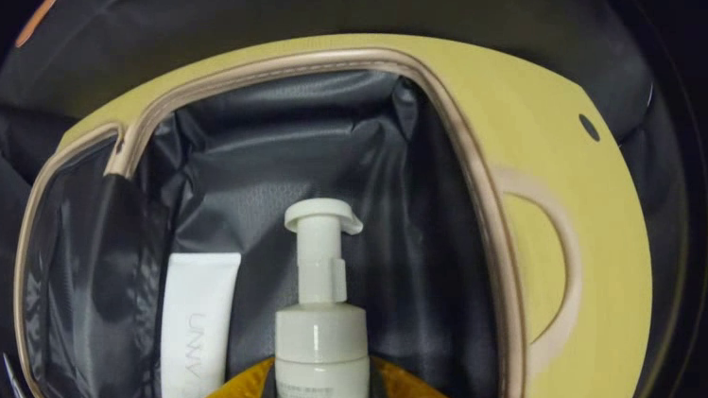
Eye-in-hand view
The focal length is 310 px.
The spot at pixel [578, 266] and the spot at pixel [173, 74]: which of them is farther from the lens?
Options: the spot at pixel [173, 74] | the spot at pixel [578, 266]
the spot at pixel [173, 74]
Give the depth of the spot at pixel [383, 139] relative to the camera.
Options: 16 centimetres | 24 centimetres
24 centimetres
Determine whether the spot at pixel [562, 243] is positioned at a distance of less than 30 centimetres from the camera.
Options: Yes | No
Yes
